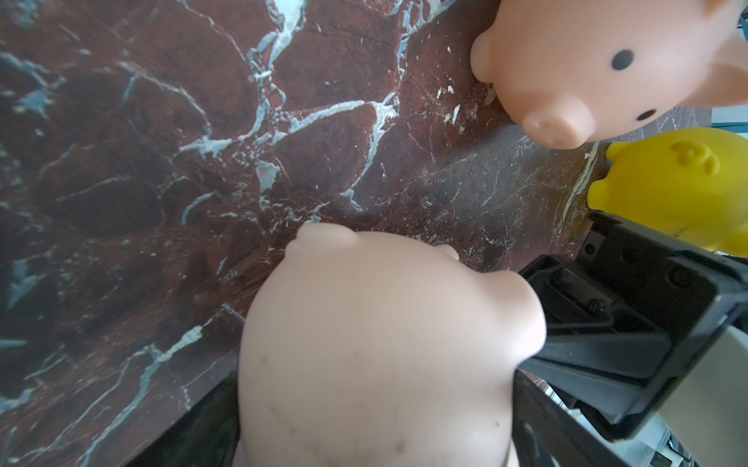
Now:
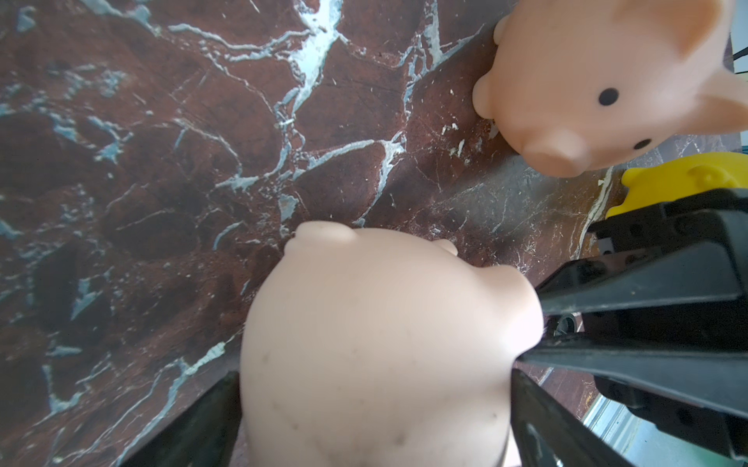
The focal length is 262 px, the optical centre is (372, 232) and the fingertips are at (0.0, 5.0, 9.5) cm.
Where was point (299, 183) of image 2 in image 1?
[279, 149]
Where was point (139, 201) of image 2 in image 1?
[83, 166]
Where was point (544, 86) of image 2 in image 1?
[555, 44]
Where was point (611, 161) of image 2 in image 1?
[612, 133]
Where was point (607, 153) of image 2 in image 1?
[609, 124]
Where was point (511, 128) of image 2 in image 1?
[512, 93]
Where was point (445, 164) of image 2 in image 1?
[439, 131]
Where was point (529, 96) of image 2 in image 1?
[536, 56]
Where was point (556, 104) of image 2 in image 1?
[566, 66]
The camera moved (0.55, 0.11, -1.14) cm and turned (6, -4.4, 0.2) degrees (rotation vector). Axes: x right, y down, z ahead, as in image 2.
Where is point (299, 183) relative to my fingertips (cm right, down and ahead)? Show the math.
In image 1: (279, 149)
Lens distortion: small
With the camera's turn undone = (279, 149) rotated by (-6, 4.4, -0.2) degrees = (303, 180)
Disparity in x = 303 − 299 = 4 px, too small to triangulate
Estimated depth ≈ 14.5 cm
Right of the camera ≈ -4.1 cm
Down from the camera ≈ -2.5 cm
Offset = (right, down, depth) − fingertips = (-4.1, -2.5, 14.5) − (0.0, 5.0, 9.5) = (-4.1, -7.5, 5.0) cm
Between the fingers? no
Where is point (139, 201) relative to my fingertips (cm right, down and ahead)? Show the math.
In image 1: (83, 166)
Lens distortion: small, but non-square pixels can throw off triangulation
Estimated depth ≈ 11.8 cm
Right of the camera = (x − centre x) × depth / focal length = (139 − 372) × 11.8 / 262 = -10.5 cm
Down from the camera = (y − centre y) × depth / focal length = (201 − 232) × 11.8 / 262 = -1.4 cm
Offset = (right, down, depth) − fingertips = (-10.5, -1.4, 11.8) − (0.0, 5.0, 9.5) = (-10.5, -6.4, 2.3) cm
Between the fingers? no
